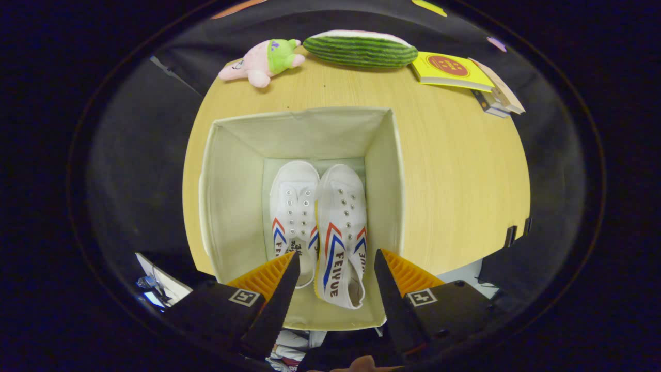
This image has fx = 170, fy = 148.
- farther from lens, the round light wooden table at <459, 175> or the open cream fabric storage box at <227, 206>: The round light wooden table
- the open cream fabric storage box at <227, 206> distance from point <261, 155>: 5.4 inches
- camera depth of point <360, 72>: 13.6 inches
